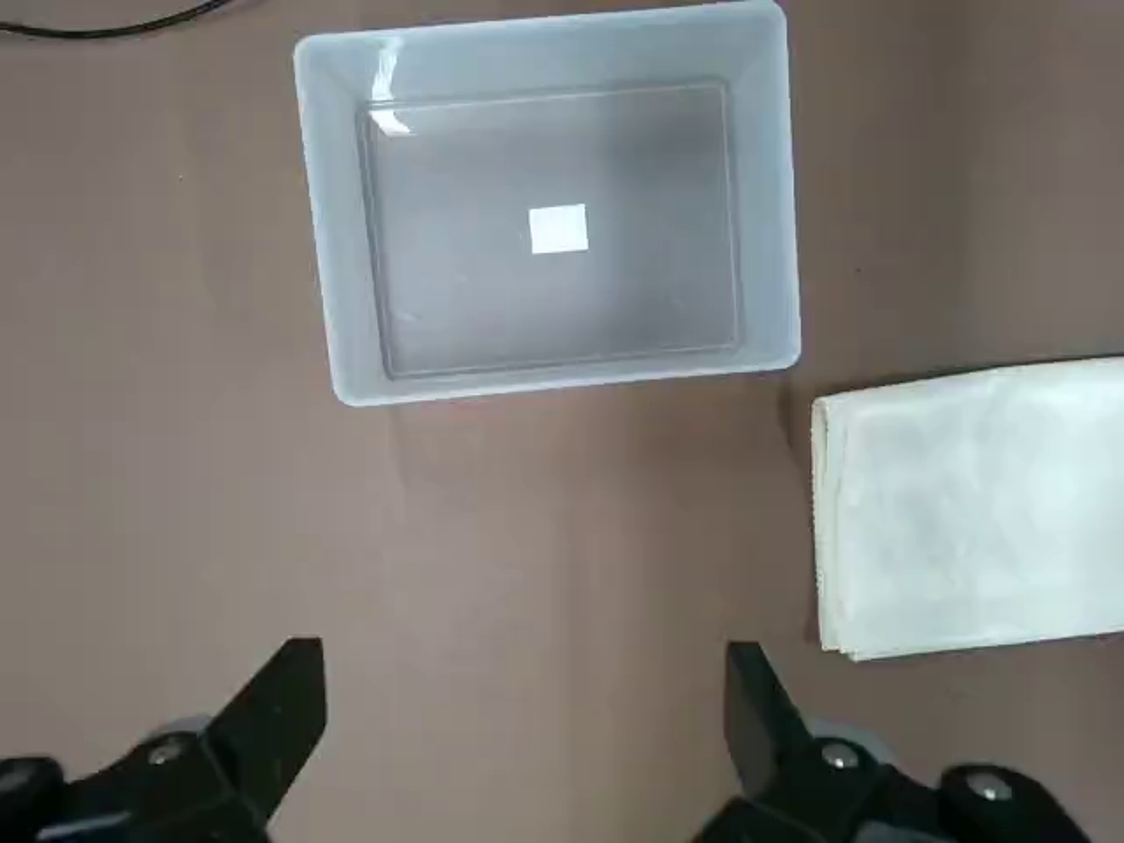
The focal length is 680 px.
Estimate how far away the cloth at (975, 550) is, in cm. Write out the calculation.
Real size ≈ 24.0 cm
Endpoints: (963, 375), (983, 645)
Apparent size = √((983 − 963)² + (645 − 375)²) = 271 px
Distance from the camera = focal length × real size / apparent size = 680 × 24.0 / 271 = 60.2 cm
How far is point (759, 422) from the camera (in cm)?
58.1
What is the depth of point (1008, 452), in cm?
57.5
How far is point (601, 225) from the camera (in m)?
0.559
